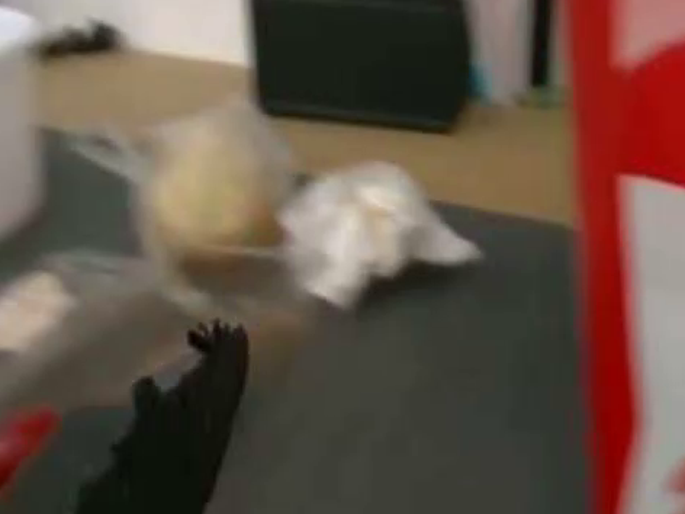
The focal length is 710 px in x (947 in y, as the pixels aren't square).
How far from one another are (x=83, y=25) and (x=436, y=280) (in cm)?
77.9

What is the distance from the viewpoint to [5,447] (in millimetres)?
292

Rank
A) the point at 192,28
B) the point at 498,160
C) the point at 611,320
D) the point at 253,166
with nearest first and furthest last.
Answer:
the point at 611,320
the point at 253,166
the point at 498,160
the point at 192,28

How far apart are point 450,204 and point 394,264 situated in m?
0.135

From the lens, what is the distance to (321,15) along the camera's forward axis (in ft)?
2.282

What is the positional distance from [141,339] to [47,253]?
121 millimetres

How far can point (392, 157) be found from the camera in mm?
642

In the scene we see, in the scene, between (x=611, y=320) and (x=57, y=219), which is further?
(x=57, y=219)

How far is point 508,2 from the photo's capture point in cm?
24.7

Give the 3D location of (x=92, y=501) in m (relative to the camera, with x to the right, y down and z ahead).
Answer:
(-0.027, 0.021, 0.083)

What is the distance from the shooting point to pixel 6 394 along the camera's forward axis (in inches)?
14.71

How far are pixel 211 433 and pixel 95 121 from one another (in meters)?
0.690

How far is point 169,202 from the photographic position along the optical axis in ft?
1.524

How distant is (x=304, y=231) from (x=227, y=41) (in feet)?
1.862

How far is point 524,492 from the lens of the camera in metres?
0.290

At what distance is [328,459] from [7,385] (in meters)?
0.166

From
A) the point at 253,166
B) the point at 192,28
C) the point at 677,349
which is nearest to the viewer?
the point at 677,349

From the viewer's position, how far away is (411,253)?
16.85 inches

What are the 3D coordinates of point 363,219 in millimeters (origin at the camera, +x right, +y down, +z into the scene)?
(14, -16, 427)

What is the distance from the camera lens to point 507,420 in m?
0.332

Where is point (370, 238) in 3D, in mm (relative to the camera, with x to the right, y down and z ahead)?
(18, -7, 421)
